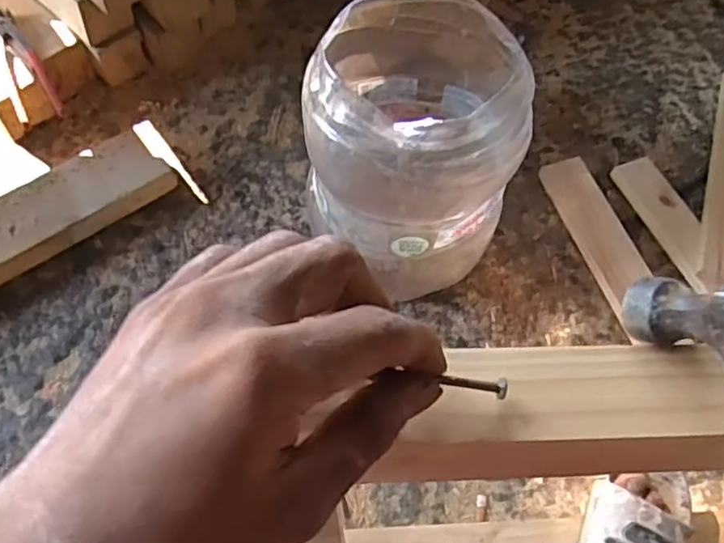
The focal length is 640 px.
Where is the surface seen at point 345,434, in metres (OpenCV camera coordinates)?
(-0.005, 0.050, 0.198)

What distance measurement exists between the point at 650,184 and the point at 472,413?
31.88 inches

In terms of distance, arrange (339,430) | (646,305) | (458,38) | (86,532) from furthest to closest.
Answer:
1. (458,38)
2. (646,305)
3. (339,430)
4. (86,532)

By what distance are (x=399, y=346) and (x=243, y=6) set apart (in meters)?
1.044

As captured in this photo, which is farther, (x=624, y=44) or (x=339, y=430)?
(x=624, y=44)

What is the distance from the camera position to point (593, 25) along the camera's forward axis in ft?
3.717

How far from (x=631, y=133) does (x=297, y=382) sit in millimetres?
991

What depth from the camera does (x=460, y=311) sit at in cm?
86.1

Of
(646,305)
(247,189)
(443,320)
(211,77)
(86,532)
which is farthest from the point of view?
(211,77)

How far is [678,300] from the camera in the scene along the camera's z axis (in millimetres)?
227

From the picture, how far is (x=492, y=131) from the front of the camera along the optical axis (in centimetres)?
60.2

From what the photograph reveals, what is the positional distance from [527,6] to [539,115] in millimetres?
265

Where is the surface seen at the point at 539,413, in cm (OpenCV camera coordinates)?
(6.4, 5.1, 22.9)

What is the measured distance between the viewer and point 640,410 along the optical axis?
0.233 metres

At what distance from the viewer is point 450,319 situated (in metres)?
0.853

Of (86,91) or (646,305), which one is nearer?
(646,305)

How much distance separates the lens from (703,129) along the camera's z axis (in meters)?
1.029

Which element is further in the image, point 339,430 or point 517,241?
point 517,241

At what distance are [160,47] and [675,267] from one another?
2.740ft

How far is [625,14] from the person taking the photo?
1147 mm

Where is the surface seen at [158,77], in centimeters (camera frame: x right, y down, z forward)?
(-32.0, -30.7, 102.8)

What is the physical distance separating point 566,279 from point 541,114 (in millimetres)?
303

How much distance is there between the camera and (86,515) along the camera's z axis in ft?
0.550
